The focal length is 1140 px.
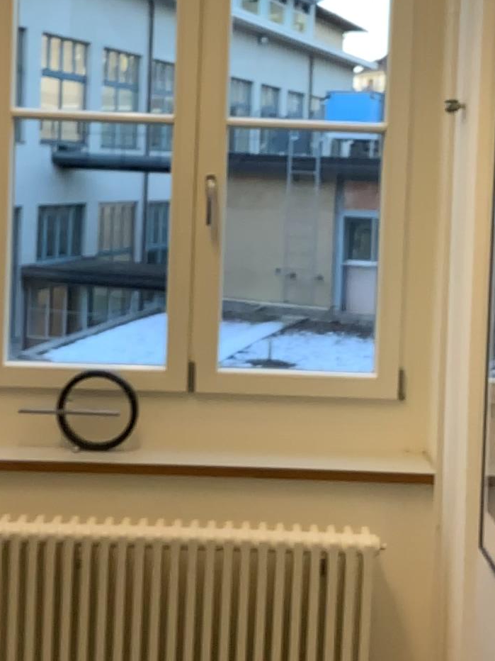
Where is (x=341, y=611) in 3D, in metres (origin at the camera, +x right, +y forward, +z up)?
(0.25, 3.12, -0.73)

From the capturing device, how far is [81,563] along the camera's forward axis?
3092mm

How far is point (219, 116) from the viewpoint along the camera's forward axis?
10.5 ft

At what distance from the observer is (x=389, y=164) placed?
3300 mm

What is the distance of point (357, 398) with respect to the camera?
11.1 feet

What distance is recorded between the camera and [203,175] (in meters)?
3.21

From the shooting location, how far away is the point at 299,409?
3.37m

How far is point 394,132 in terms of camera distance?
328 cm

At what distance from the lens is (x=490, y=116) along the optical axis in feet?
8.40

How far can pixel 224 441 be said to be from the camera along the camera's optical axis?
3.30 m
